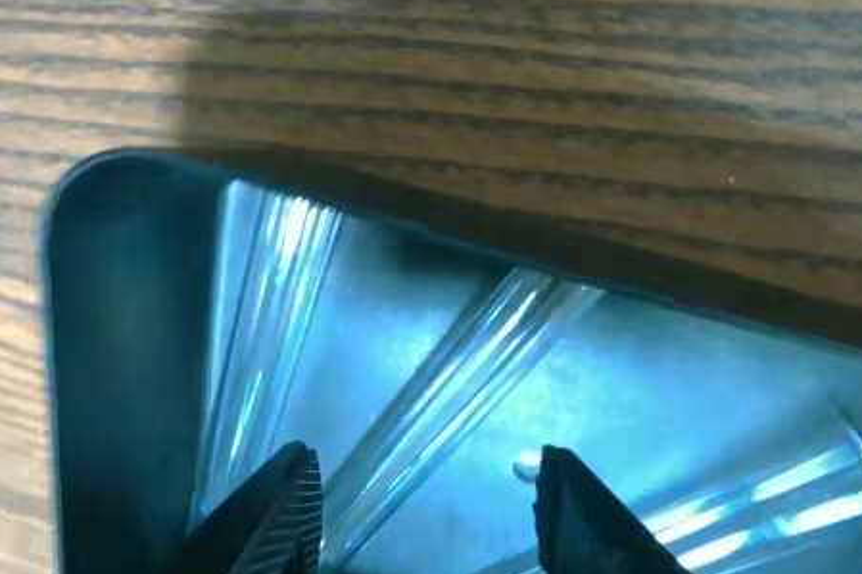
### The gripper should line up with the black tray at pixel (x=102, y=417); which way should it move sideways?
left

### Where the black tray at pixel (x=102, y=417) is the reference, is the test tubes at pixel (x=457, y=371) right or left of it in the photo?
right

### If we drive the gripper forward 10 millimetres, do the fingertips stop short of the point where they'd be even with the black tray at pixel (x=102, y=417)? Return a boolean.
true

